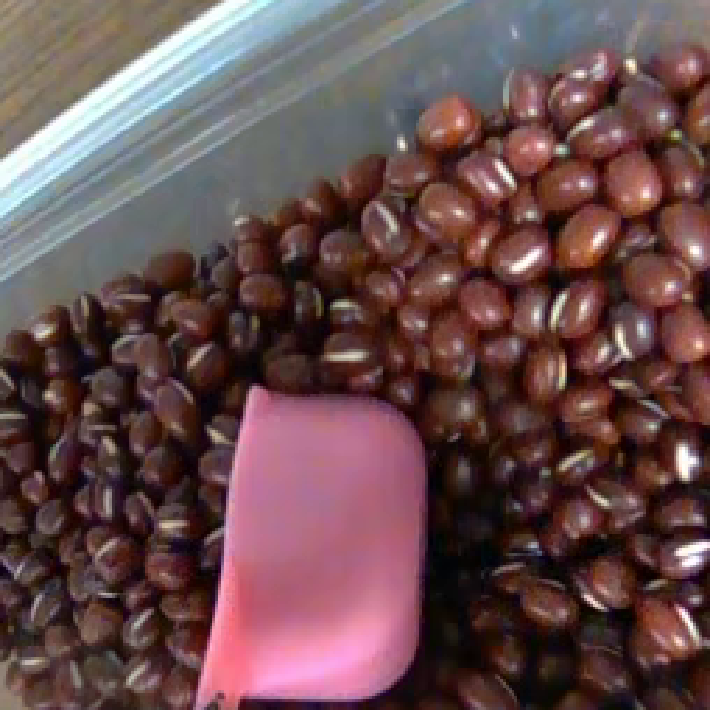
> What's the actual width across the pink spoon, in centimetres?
2.4 centimetres
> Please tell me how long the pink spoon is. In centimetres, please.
3.8 centimetres
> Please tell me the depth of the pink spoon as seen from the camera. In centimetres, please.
11.2 centimetres
